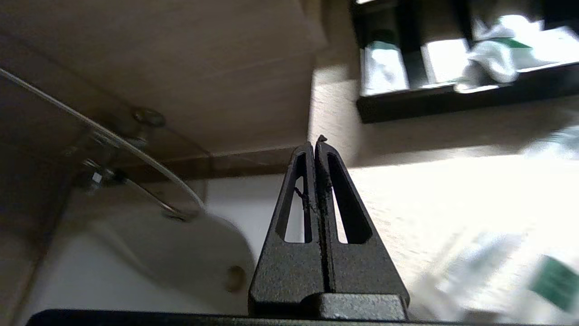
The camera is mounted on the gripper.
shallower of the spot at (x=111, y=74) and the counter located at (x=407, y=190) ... The counter located at (x=407, y=190)
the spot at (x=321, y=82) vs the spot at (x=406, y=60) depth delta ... 5.2 centimetres
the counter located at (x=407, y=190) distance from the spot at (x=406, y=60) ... 13.9 centimetres
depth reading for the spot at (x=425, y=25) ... 31.0 centimetres
